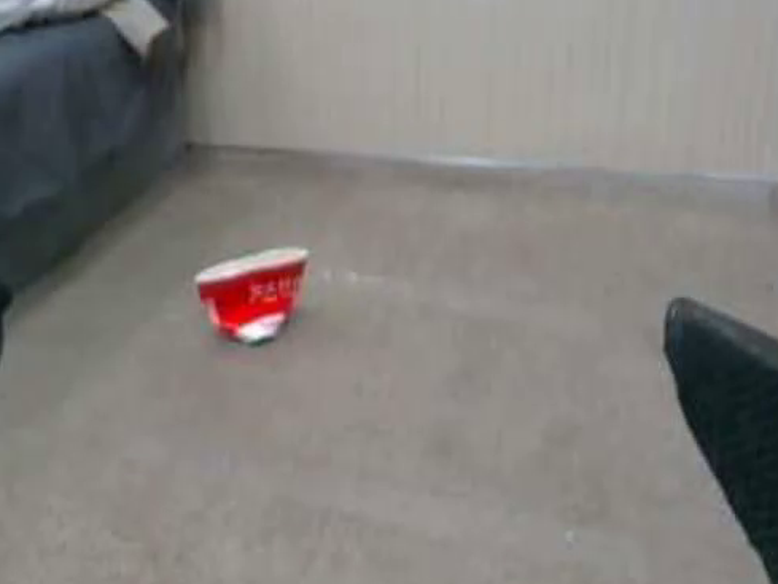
What is the true length of the crushed red-and-white cup, not its size in pixels? About 132 millimeters.
